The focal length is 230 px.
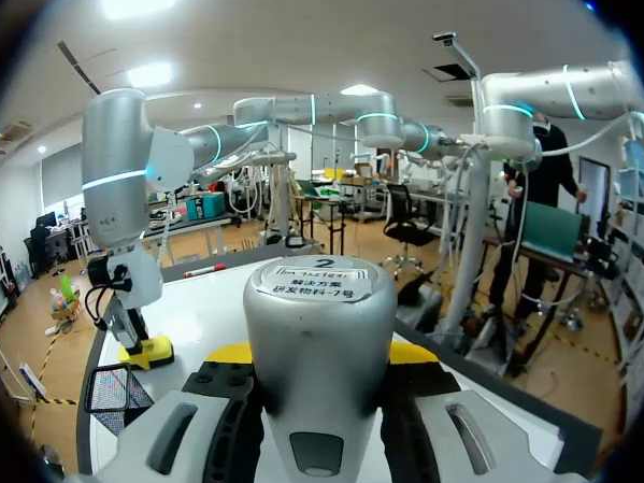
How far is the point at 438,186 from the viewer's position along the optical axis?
3007 mm

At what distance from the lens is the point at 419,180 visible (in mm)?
3674

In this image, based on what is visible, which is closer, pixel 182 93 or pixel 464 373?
pixel 464 373

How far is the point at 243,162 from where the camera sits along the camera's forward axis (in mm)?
1505

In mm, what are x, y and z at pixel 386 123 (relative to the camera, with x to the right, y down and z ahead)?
(189, -352, 591)

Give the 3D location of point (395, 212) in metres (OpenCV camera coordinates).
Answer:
(0.782, -0.313, 2.341)

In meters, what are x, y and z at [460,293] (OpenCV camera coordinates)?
(0.664, 0.246, 0.926)

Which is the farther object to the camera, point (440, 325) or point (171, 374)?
point (440, 325)

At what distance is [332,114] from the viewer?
0.613 meters

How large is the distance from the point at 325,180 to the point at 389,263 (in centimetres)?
306.7

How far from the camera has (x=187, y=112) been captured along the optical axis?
139.41 inches

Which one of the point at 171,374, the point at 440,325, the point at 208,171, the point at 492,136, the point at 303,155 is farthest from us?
the point at 303,155

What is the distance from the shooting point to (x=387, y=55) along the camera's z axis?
211.3 cm

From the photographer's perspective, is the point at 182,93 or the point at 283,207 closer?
the point at 283,207

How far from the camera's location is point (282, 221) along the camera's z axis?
241.5 centimetres

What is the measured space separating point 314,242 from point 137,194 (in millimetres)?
2210

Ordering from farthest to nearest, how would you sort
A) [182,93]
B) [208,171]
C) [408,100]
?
[408,100] > [182,93] > [208,171]

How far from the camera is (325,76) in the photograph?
3.003 m

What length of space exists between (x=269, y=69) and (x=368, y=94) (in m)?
3.058

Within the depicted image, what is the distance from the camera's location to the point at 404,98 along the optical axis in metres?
3.686

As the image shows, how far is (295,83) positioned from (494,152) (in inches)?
147.67

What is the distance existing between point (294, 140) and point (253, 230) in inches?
93.93

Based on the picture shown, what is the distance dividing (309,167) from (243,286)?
490.1cm
